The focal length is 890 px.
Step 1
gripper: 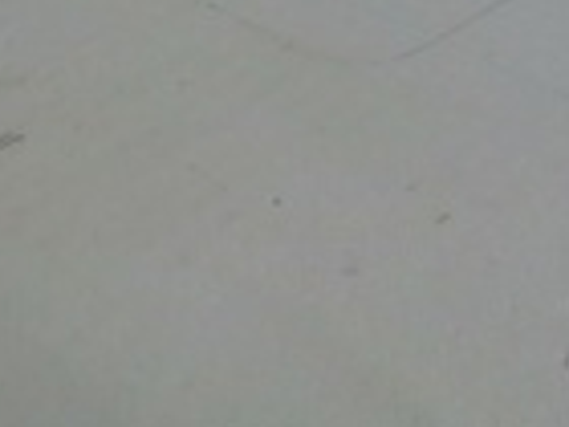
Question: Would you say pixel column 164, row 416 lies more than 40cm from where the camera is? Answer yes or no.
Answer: No

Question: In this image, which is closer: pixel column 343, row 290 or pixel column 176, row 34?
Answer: Pixel column 343, row 290 is closest.

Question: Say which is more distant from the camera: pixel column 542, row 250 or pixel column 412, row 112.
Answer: Probably pixel column 412, row 112.

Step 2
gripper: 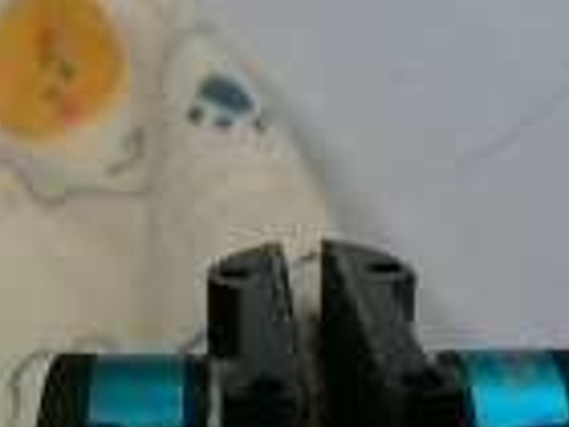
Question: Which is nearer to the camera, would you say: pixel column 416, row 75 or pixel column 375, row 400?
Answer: Pixel column 375, row 400 is in front.

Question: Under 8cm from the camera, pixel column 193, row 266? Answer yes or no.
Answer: No

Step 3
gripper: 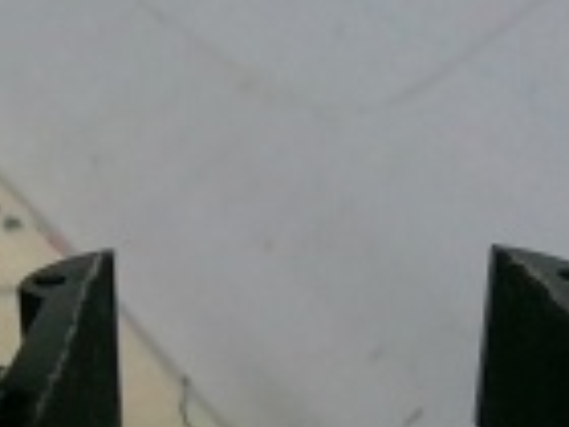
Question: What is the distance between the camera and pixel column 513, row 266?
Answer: It's roughly 9.9cm from the lens.

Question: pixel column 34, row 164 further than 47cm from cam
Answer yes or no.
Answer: No

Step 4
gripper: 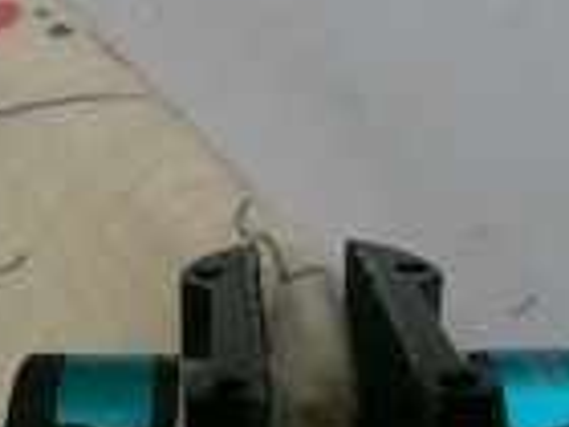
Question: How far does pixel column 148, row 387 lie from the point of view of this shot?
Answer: Estimated at 8.1cm.

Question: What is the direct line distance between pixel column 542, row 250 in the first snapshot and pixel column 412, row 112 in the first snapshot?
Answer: It comes to 6.6cm.

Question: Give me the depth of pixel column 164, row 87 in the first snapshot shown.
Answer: The camera is 28.2cm from pixel column 164, row 87 in the first snapshot shown.

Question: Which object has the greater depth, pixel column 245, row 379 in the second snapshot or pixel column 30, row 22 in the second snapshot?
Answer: I think pixel column 30, row 22 in the second snapshot.

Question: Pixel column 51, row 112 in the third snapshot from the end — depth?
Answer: Around 19.0cm.

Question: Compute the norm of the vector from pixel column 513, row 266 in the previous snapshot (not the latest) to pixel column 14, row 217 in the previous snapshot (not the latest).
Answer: ~11.5cm

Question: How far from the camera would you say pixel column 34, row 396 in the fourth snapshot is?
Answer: About 8.0cm from the camera.

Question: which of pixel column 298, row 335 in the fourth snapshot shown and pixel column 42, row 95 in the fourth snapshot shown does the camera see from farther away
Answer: Pixel column 42, row 95 in the fourth snapshot shown, it's more distant.

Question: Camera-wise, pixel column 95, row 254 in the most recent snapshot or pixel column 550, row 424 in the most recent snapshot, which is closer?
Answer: Pixel column 550, row 424 in the most recent snapshot is nearer the lens.

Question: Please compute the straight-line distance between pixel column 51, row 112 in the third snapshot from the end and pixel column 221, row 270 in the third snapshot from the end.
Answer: I get 10.2cm.

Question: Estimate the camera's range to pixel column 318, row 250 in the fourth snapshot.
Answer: Around 12.2cm.

